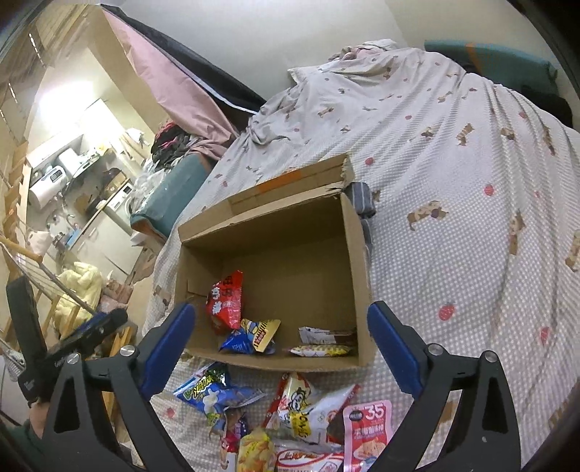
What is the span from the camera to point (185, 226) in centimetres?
38.5

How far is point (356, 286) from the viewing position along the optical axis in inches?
7.68

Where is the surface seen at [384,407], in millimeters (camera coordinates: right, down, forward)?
(113, 182, 175)

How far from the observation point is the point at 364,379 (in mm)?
214

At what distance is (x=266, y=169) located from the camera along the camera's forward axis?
69.5cm

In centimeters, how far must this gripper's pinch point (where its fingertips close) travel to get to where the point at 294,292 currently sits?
20.8

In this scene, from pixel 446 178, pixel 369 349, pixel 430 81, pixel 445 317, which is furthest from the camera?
pixel 430 81

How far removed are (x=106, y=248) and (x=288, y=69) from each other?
100.40 inches

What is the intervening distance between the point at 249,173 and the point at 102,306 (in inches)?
79.36

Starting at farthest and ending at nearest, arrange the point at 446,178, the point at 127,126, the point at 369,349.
the point at 127,126 > the point at 446,178 > the point at 369,349

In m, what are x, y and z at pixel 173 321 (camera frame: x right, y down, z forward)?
(-0.049, 0.036, 0.089)

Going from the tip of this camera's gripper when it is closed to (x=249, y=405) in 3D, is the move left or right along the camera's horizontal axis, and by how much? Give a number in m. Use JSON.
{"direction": "left", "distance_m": 0.046}

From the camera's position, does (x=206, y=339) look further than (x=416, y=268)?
Yes

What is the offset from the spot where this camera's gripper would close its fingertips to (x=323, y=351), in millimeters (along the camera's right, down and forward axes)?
(51, 98, 119)

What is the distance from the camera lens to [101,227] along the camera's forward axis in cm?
200.7

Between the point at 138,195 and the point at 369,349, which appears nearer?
the point at 369,349

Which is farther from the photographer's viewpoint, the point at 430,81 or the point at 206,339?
the point at 430,81

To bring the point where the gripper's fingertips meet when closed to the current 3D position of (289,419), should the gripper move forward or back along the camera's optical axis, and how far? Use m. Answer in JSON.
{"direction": "forward", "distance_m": 0.042}

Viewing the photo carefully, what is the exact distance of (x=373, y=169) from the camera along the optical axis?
44.9 centimetres

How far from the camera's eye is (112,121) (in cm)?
211.8

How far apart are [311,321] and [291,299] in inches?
1.92

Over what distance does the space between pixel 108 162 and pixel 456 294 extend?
354.1cm

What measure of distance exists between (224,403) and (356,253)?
0.252 meters

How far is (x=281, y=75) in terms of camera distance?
4.012 ft

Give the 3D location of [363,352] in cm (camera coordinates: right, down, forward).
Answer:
(7.4, 9.9, 17.1)

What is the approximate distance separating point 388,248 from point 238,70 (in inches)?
60.34

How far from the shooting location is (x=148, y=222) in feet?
1.811
